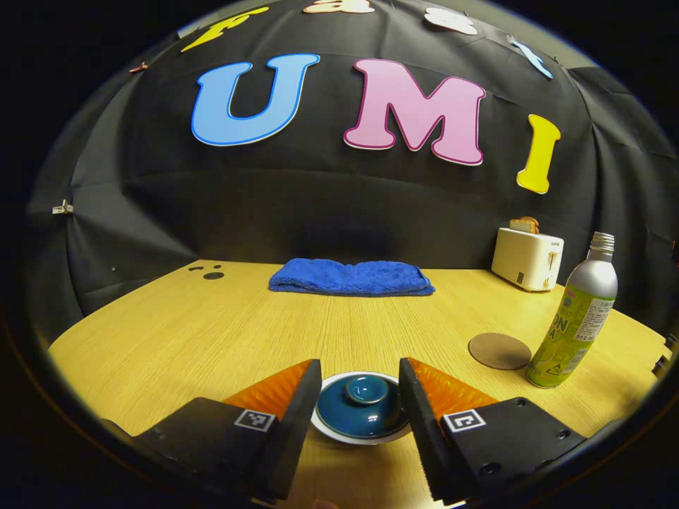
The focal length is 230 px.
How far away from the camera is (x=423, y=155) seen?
1.640 feet

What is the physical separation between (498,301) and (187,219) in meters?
0.838

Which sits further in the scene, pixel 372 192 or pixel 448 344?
pixel 372 192

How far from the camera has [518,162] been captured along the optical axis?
475 millimetres

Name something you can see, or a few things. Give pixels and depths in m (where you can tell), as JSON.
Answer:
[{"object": "green label", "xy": [572, 315]}, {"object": "round brown coaster", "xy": [499, 350], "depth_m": 0.212}, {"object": "dark teal lid", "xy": [361, 407], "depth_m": 0.102}, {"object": "folded blue towel", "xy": [351, 277], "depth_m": 0.500}, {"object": "table", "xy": [206, 331], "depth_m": 0.268}]

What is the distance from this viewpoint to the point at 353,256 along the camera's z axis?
2.001ft

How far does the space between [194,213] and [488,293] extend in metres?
0.806

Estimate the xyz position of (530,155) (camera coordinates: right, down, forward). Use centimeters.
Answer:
(58.2, -36.5, 45.7)

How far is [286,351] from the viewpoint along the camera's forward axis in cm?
24.7

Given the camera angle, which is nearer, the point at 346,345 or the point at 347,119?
the point at 346,345

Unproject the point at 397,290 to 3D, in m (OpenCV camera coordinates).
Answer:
(0.112, 0.081, 0.433)

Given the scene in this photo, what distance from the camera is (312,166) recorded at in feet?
1.705

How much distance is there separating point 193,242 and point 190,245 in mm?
21

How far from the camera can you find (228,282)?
1.591 feet

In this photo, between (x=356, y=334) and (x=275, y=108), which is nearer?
(x=356, y=334)

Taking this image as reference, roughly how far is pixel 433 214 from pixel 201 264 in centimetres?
68.6

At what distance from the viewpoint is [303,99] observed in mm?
446

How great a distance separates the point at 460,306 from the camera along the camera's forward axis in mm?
377
